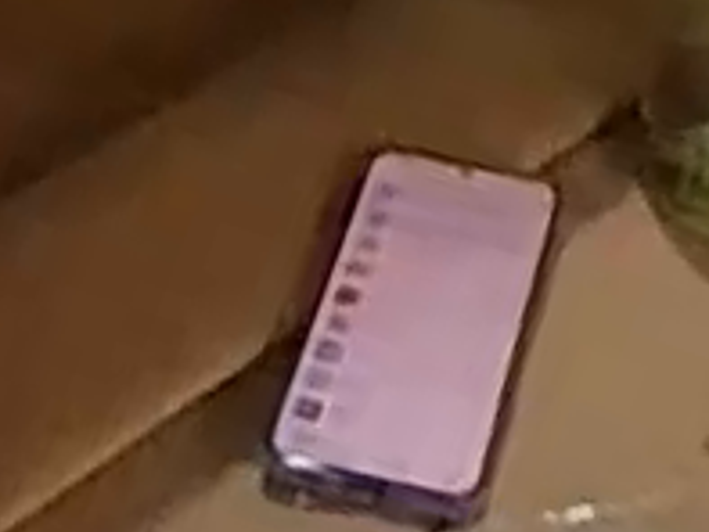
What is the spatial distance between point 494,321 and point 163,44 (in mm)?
253

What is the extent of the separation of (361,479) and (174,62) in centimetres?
29.4

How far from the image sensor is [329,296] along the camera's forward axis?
79.0 centimetres

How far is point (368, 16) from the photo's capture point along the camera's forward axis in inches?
37.35

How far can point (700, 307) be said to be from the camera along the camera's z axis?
2.663 feet

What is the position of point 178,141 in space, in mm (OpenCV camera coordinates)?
(-78, -55, 945)

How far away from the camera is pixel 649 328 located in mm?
800

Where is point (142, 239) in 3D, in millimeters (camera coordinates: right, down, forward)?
(-93, -12, 932)

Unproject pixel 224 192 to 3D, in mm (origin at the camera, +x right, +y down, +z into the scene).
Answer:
(-57, -32, 939)

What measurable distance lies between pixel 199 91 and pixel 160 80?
2.0 cm

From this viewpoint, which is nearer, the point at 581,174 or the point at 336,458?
the point at 336,458

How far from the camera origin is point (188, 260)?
93.1 centimetres

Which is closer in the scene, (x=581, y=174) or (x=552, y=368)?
(x=552, y=368)

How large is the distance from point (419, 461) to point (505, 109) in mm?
242

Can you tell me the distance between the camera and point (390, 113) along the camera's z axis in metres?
0.948

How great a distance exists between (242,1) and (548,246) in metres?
0.215

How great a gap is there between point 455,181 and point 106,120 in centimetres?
19.1

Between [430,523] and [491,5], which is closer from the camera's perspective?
[430,523]

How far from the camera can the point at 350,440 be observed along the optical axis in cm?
74.1

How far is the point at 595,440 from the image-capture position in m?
0.759

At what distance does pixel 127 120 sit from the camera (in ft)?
3.112
